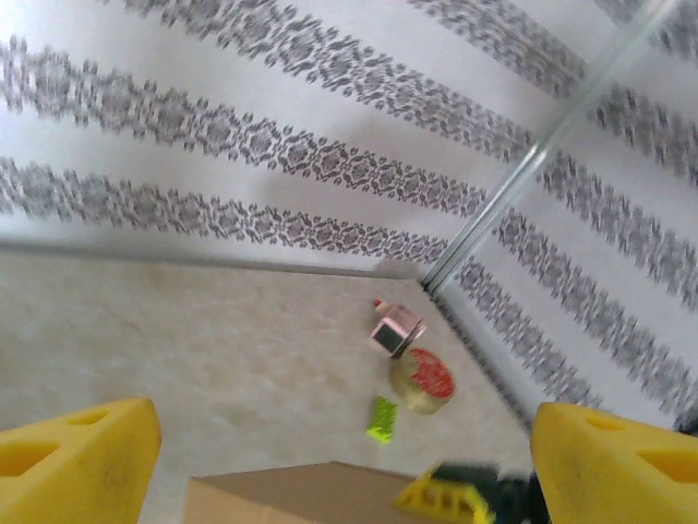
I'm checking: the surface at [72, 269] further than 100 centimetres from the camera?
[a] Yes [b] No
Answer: b
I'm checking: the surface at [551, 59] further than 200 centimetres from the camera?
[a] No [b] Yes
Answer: a
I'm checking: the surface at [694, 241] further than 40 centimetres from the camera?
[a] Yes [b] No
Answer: a
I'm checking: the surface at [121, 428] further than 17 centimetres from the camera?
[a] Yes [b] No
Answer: b
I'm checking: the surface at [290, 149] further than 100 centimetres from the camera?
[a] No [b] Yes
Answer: a
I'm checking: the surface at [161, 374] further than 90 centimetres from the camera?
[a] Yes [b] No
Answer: b
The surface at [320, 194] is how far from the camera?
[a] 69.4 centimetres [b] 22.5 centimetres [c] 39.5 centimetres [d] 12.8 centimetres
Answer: a
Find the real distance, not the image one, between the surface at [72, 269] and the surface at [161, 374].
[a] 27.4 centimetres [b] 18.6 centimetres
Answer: b
